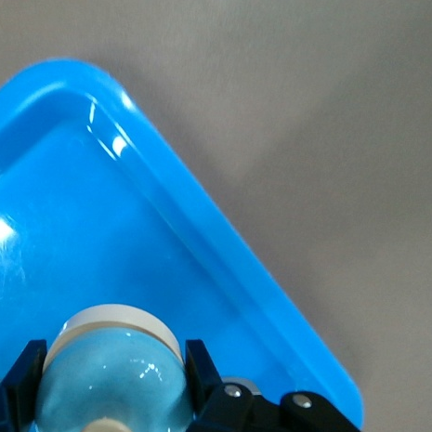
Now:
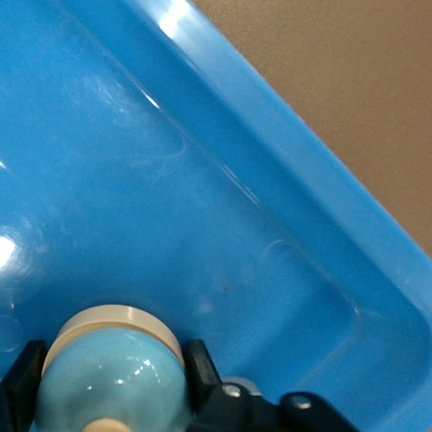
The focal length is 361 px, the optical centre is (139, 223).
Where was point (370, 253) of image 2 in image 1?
[302, 358]
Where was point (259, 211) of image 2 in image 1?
[238, 310]
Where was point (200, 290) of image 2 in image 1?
hidden
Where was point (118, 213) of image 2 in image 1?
[141, 302]
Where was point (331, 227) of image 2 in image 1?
[280, 338]
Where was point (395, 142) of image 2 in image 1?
[336, 273]
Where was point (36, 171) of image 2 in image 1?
[88, 268]
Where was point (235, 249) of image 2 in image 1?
[218, 333]
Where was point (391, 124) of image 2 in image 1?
[335, 261]
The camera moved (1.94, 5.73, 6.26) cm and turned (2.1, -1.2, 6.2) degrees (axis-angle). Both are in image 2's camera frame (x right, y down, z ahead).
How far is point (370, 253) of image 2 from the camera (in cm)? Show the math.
In image 1: (302, 358)
Lens distortion: small
Without the rotation = (302, 358) rotated by (-2.1, 1.2, -6.2) degrees = (328, 355)
Disparity in y = 355 - 253 = 102 px
Pixels from centre = 355 - 223 = 132 px
Depth = (focal length * move down - pixels from centre * move ahead) / disparity = (361 * 5.73 - 132 * 6.26) / 102 = (2068.53 - 826.32) / 102 = 1242.21 / 102 = 12.2 cm
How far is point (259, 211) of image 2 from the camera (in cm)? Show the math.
In image 1: (238, 310)
Lens distortion: small
Without the rotation = (238, 310) rotated by (-2.1, 1.2, -6.2) degrees = (257, 313)
Disparity in y = 313 - 211 = 102 px
Pixels from centre = 313 - 223 = 90 px
Depth = (focal length * move down - pixels from centre * move ahead) / disparity = (361 * 5.73 - 90 * 6.26) / 102 = (2068.53 - 563.4) / 102 = 1505.13 / 102 = 14.8 cm
